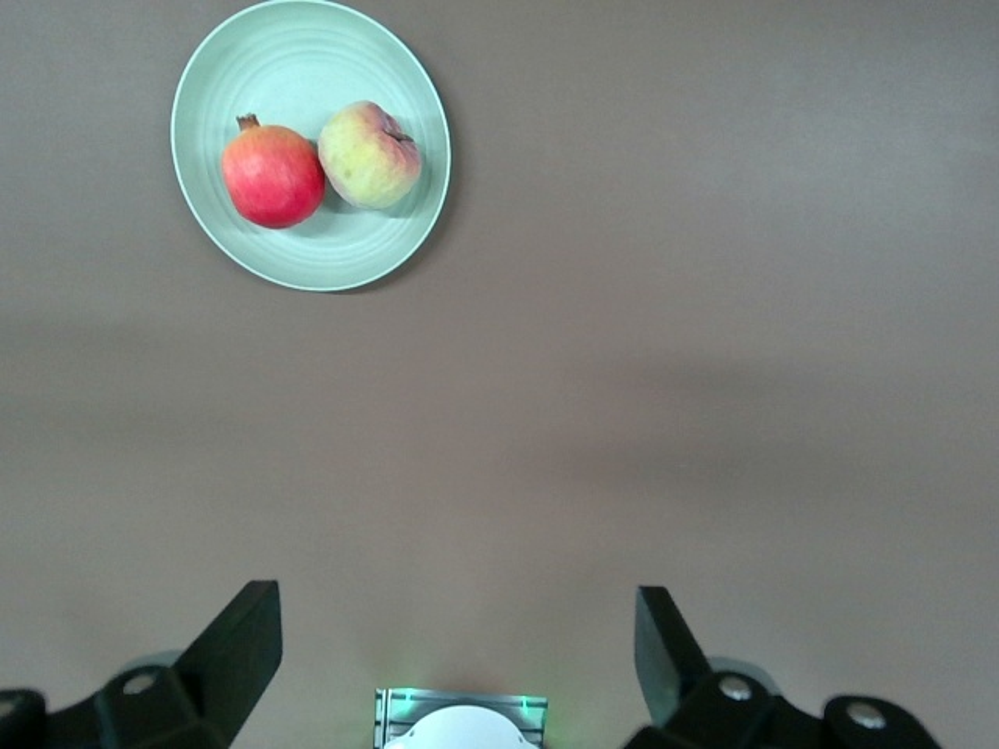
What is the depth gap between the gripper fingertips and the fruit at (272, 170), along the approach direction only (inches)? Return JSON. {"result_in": 12.0}
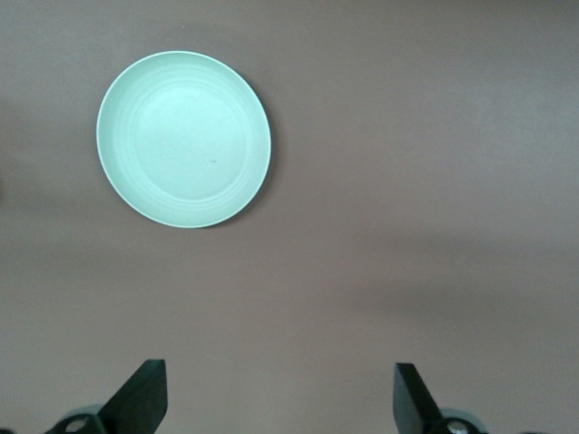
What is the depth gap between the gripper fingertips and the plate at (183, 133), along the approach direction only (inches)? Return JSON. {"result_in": 14.8}
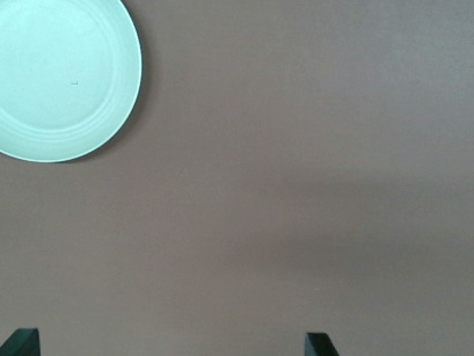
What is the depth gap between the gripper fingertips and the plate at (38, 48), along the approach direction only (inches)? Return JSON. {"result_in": 14.6}
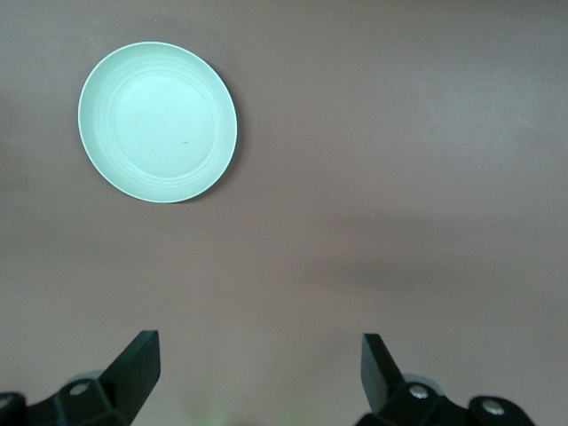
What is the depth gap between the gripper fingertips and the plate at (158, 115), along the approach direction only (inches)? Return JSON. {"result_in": 14.6}
